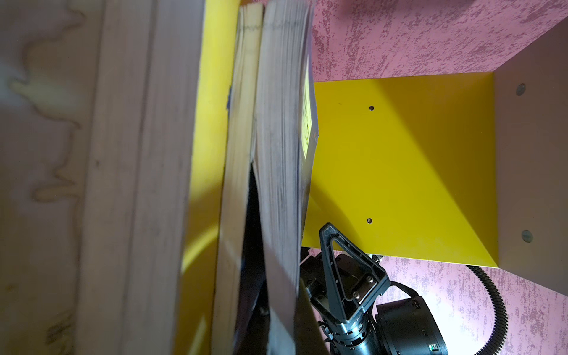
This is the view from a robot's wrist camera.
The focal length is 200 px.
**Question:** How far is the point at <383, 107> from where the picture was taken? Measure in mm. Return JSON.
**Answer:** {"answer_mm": 246}

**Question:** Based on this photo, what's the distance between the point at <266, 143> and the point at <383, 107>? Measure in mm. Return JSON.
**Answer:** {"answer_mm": 228}

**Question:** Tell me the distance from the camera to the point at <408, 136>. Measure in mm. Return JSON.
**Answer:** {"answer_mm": 239}

